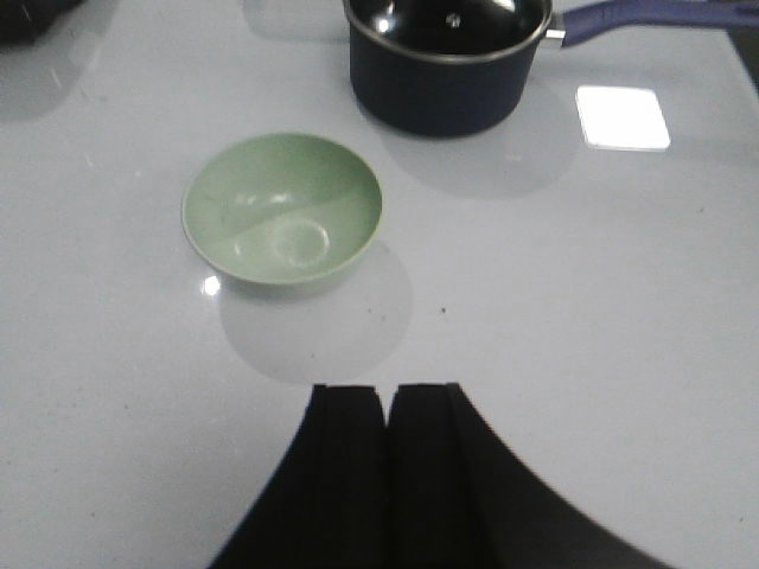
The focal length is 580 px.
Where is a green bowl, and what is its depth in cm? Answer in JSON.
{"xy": [282, 210], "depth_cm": 46.3}
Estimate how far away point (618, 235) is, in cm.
46.2
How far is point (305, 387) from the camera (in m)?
0.38
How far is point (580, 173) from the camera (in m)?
0.50
